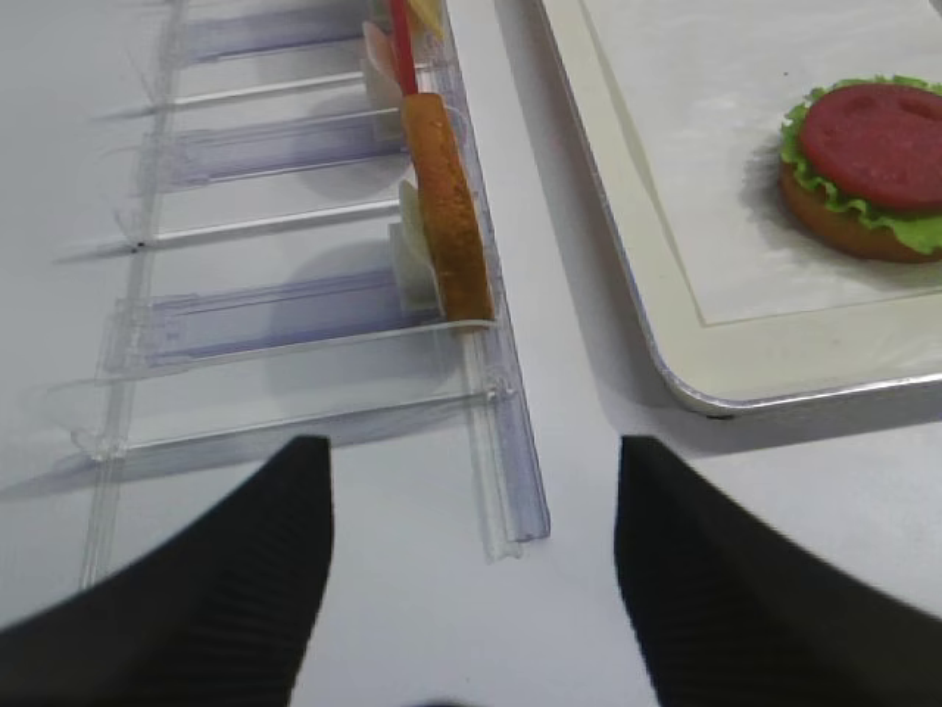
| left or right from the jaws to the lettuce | Right |
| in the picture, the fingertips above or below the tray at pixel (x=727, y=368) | Below |
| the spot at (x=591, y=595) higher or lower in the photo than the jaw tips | Lower |
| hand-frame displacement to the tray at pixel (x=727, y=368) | 11.0 cm to the right, 6.2 cm down, 17.7 cm forward |
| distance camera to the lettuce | 31.7 cm |
